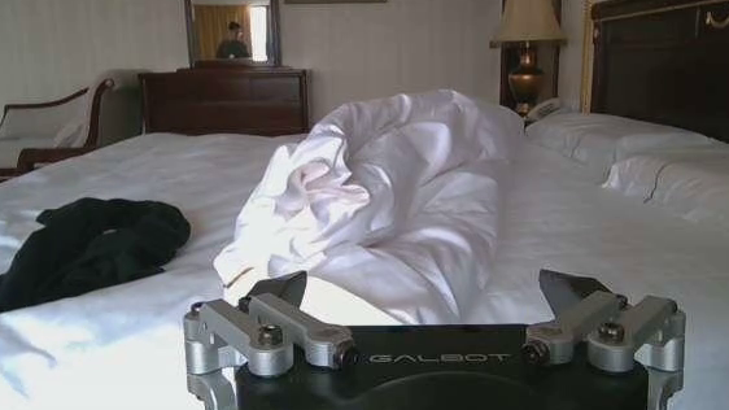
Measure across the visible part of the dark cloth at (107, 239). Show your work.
Actual span ≈ 26.5 cm
Endpoints: (11, 265), (184, 219)
Span in pixels = √((184 - 11)² + (265 - 219)²) = 179 px
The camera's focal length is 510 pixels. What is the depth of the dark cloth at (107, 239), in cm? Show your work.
Depth = focal length · actual span / span in pixels = 510 · 26.5 / 179 = 75.5 cm
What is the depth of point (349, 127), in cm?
77.1
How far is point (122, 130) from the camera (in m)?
3.61
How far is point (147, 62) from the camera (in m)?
3.96
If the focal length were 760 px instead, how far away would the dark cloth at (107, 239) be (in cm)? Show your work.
Depth = focal length · actual span / span in pixels = 760 · 26.5 / 179 = 112.5 cm
